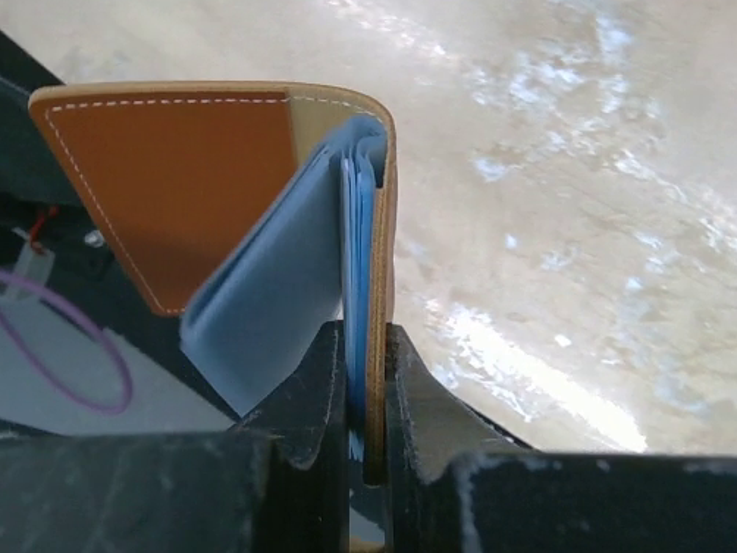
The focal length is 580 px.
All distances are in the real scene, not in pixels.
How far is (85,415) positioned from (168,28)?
318 mm

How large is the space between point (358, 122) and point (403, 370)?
59 mm

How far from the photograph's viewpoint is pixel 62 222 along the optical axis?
45.9 centimetres

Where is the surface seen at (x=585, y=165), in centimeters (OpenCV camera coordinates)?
(12.9, -6.7, 34.1)

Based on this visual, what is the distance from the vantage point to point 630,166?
334mm

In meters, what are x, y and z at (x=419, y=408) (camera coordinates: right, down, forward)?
(0.008, 0.020, 0.089)

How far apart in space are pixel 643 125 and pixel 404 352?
278 mm

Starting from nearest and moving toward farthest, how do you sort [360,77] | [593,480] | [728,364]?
[593,480]
[728,364]
[360,77]

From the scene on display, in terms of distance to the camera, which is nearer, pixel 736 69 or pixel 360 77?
pixel 736 69

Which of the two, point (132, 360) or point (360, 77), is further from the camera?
point (132, 360)

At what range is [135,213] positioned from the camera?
16.8 cm

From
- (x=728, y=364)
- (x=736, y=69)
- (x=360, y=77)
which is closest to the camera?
(x=736, y=69)

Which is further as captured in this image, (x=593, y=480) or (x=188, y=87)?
(x=188, y=87)

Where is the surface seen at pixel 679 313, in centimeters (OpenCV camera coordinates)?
(18.3, 2.2, 33.7)

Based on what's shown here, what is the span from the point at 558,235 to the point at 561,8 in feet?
0.44

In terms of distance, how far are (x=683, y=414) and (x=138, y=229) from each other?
0.33 meters

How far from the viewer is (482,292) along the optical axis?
37.2cm

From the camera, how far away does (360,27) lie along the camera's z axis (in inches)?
14.61

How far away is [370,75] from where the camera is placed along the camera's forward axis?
37.4 centimetres

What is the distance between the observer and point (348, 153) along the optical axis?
13.0 cm

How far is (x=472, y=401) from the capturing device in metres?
0.39

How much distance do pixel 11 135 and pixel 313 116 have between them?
0.09 metres

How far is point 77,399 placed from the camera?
19.02 inches
